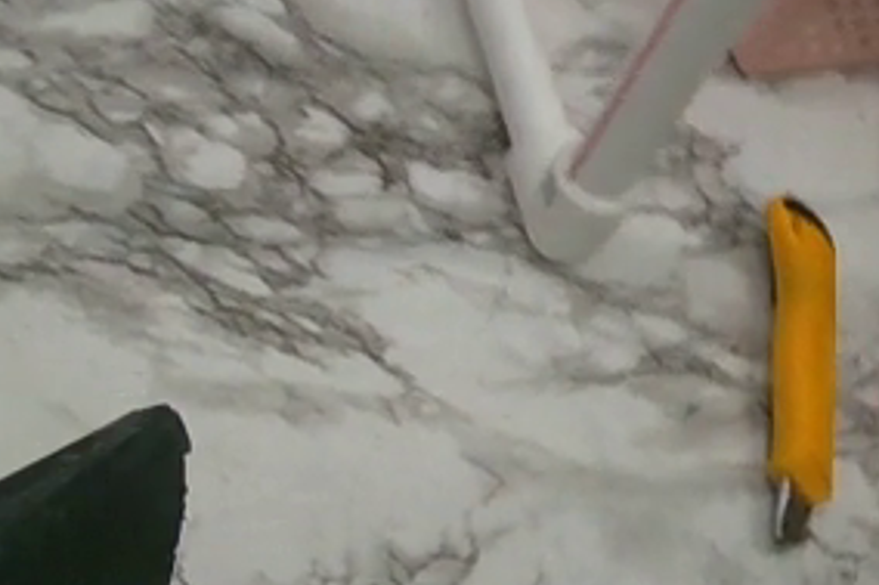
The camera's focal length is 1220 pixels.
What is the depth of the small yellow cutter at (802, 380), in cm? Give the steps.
Real size: about 13.7 cm
Edge pixels: (800, 202), (804, 536)
Apparent size = sqrt((804 - 800)^2 + (536 - 202)^2) = 334 px
Distance = focal length * real size / apparent size = 1220 * 13.7 / 334 = 50.0 cm
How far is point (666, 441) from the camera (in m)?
0.45
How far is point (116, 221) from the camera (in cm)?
41.5
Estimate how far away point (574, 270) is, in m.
0.48
